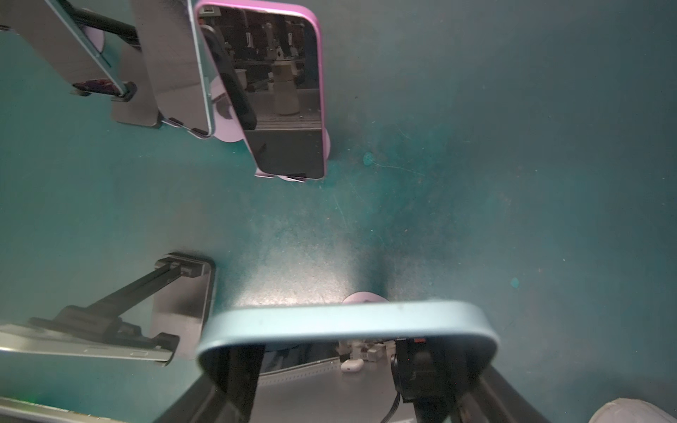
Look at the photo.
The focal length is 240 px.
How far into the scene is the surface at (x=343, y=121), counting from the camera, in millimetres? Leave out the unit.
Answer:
292
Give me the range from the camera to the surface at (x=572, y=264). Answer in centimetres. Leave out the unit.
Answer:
25.9
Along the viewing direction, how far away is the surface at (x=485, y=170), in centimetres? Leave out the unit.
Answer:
27.2
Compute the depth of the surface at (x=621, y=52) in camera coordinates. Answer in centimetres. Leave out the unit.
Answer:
26.3
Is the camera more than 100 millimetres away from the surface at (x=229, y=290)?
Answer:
Yes.
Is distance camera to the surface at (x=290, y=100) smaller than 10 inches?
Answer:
Yes.
